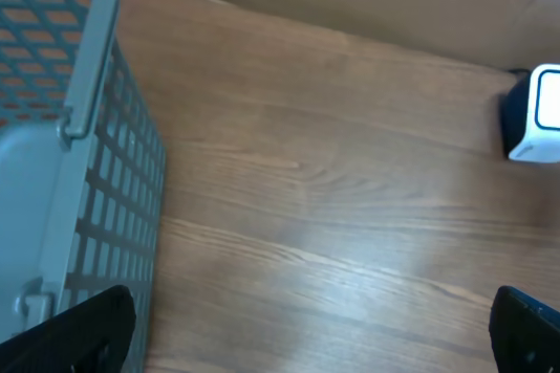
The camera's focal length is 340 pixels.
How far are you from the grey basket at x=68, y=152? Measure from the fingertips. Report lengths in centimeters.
19.2 centimeters.
